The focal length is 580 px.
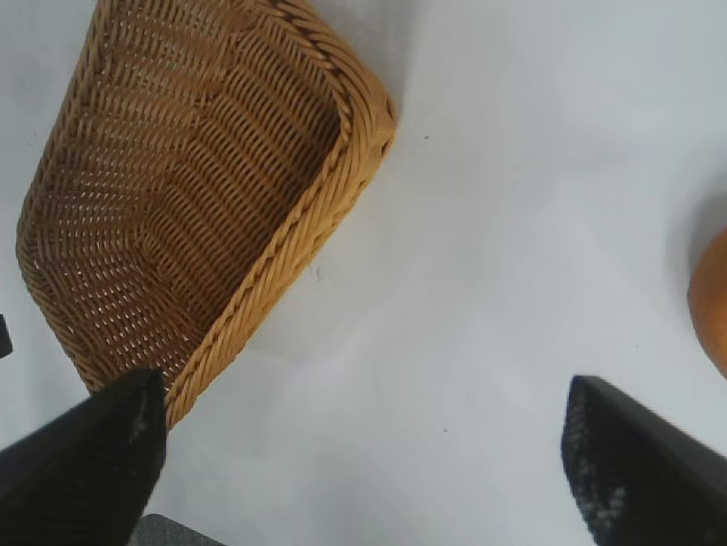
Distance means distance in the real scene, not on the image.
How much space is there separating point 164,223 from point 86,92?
4.52 inches

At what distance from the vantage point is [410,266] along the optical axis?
1.124 ft

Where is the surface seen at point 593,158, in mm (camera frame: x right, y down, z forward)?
(110, -50, 286)

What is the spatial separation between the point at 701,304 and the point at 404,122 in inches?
7.00

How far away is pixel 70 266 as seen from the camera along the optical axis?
39.7 cm

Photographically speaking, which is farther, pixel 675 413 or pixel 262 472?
pixel 262 472

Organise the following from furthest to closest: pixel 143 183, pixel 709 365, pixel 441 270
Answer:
pixel 143 183 > pixel 441 270 > pixel 709 365

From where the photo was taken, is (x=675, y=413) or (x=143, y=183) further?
(x=143, y=183)

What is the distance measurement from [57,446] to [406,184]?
0.889ft

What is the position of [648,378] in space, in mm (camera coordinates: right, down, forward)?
(136, 57, 285)

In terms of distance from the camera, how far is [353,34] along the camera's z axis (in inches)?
13.62

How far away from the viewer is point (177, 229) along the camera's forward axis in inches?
16.81

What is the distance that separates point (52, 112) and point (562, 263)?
0.44 m

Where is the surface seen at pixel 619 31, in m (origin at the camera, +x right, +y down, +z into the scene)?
(0.118, -0.107, 0.275)

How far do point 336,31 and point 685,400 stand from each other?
0.899ft

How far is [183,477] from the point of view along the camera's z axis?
1.538 ft

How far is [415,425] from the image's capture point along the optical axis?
353 mm

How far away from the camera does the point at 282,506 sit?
0.42m

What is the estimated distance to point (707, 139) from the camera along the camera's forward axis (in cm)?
26.2

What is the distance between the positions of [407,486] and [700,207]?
22.7 centimetres

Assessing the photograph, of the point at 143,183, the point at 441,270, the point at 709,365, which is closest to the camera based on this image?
the point at 709,365

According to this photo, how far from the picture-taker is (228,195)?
1.316 feet

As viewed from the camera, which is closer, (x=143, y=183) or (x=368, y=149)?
(x=368, y=149)
